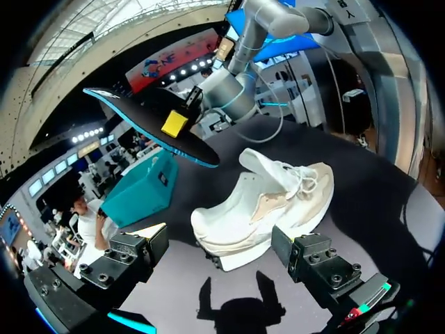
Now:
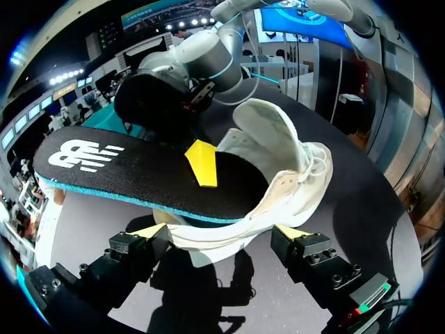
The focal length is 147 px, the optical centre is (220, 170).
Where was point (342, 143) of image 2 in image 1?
[342, 148]
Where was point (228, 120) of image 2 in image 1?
hidden
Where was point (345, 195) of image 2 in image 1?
[348, 192]
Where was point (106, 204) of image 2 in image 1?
hidden
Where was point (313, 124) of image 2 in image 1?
[315, 140]
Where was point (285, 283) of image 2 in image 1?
hidden
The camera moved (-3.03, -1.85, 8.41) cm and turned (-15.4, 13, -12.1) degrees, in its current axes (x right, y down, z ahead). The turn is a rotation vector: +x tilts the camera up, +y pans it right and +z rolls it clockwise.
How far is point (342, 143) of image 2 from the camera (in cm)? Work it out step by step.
Match in image 1: (342, 148)
Lens distortion: too large to triangulate
Estimated depth ≈ 29.5 cm
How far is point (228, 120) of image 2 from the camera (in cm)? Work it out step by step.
Match in image 1: hidden, so can't triangulate
Estimated depth ≈ 43.5 cm
